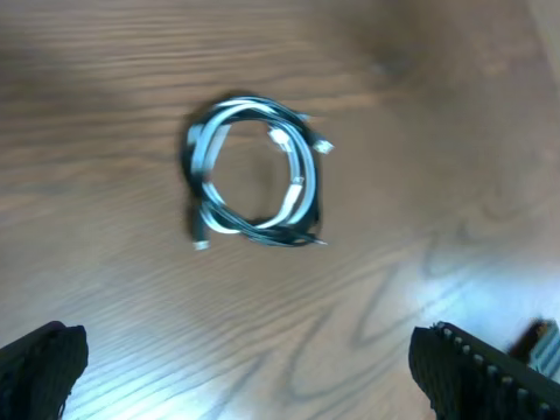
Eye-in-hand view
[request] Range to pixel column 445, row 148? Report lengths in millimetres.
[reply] about 537 millimetres
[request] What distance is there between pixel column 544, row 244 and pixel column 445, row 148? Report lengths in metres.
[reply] about 0.286 metres
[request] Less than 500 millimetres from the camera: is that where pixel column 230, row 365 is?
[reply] yes
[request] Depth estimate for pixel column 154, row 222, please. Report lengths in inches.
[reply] about 11.4 inches
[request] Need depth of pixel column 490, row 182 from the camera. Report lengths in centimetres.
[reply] about 59.4 centimetres
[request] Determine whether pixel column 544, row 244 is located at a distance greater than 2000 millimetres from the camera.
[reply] no
